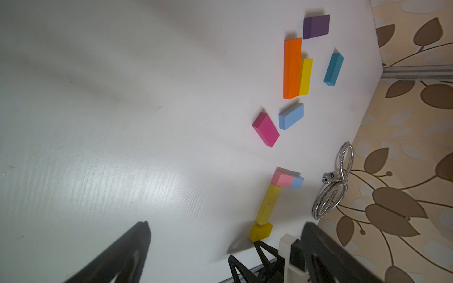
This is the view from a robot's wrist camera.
Prompt: What forward distance along the gripper's pointing direction separates the fingertips from the small yellow block at 260,233? No need to be exact. Don't use digits.
Response: One hundred seventy millimetres

Prompt: teleop check: sideways distance from claw to the blue block at 335,63? No need to be exact. Don't use digits.
Response: Right two hundred forty-one millimetres

Prompt: The gripper tips — how far from the short yellow block at 305,62? No need to be exact. Don't use digits.
Response: Two hundred ninety-six millimetres

Prompt: In the wrist image, what vertical offset does the small yellow block at 260,233 have from the end effector's pointing axis? No need to be exact. Don't use digits.
Response: Down two hundred fifty millimetres

Prompt: my fingertips and the pink block at 263,125, less than 460 millimetres apart? Write 1 for yes and 0 for no.
Response: 1

Prompt: How much do the fingers need to go left or right to get in line with the small yellow block at 260,233? No need to be exact. Don't use digits.
Response: Right seventy-eight millimetres

